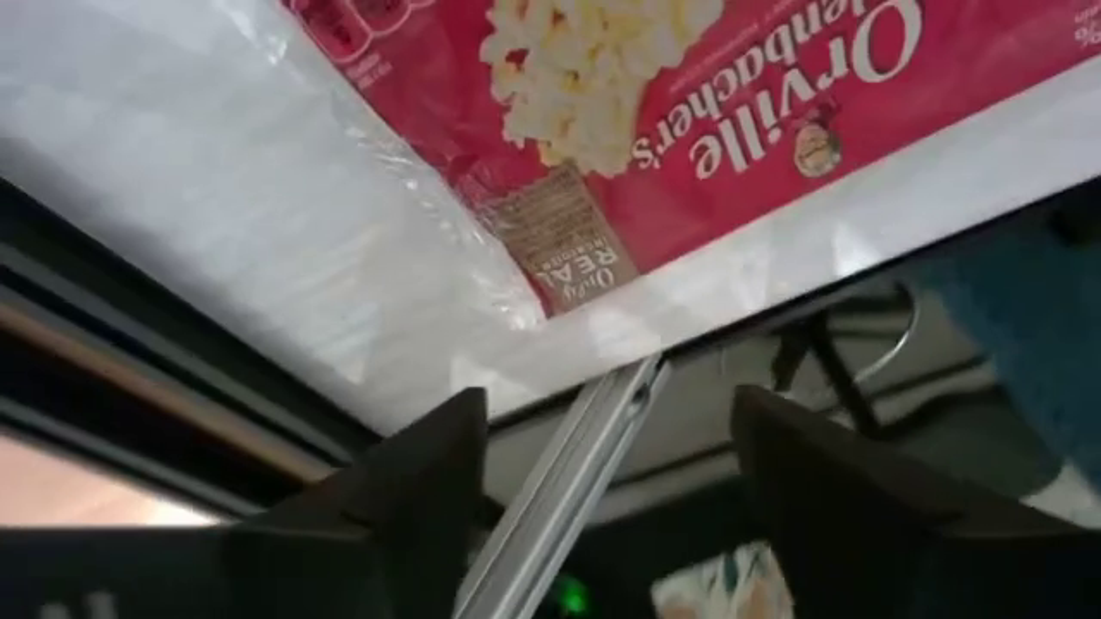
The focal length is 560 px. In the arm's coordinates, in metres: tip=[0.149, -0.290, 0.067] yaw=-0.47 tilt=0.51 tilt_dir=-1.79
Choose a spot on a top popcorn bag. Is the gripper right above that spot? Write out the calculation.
Top popcorn bag: pixel (625, 122)
Going straight down, the gripper lands at: (565, 237)
Error right in the picture: about 0.014 m
Error up in the picture: about 0.030 m
Picture right, in the arm's axes = (cos(yaw), sin(yaw)) = (cos(-0.47), sin(-0.47)) = (0.892, -0.453)
Picture up, in the arm's axes = (-sin(yaw), cos(yaw)) = (0.453, 0.892)
Move = error right * picture right + error up * picture up = 0.014 * (0.892, -0.453) + 0.030 * (0.453, 0.892) = (0.026, 0.020) m
New position = tip + move = (0.149, -0.290) + (0.026, 0.020) = (0.175, -0.270) m
Distance to move = sqrt(0.026^2 + 0.020^2) = 0.033 m
Lined up (within 0.02 m)? 0.033 >= 0.02, so no
